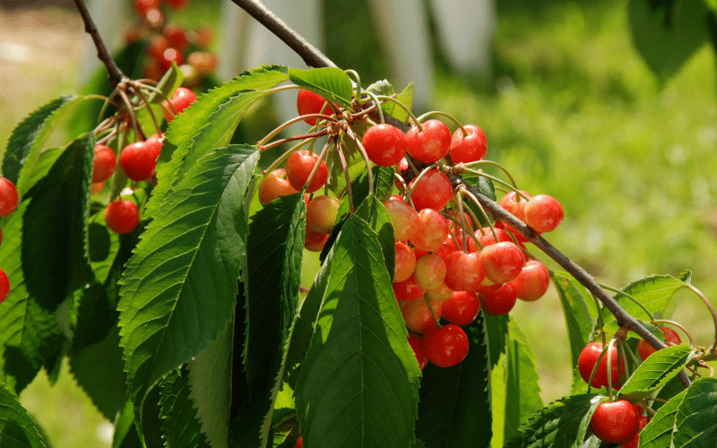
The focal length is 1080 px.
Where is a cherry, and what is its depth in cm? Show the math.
Position in the image: (615, 421)
Edge pixels: (590, 423), (639, 419)
Apparent size = √((639 - 590)² + (423 - 419)²) = 49 px
True size ≈ 2.2 cm
Depth = focal length · true size / apparent size = 1080 · 2.2 / 49 = 48.5 cm
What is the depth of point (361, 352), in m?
0.450
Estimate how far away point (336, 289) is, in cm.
45.3
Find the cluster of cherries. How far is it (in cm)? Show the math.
Position in the image: (430, 229)
Edge pixels: (298, 111), (513, 305)
Apparent size = √((513 - 298)² + (305 - 111)²) = 290 px
True size ≈ 13.5 cm
Depth = focal length · true size / apparent size = 1080 · 13.5 / 290 = 50.3 cm
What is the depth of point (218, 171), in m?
0.457
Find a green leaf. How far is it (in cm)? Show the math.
Position in the image: (185, 269)
Edge pixels: (135, 401), (234, 145)
Apparent size = √((234 - 135)² + (401 - 145)²) = 274 px
True size ≈ 11.3 cm
Depth = focal length · true size / apparent size = 1080 · 11.3 / 274 = 44.5 cm
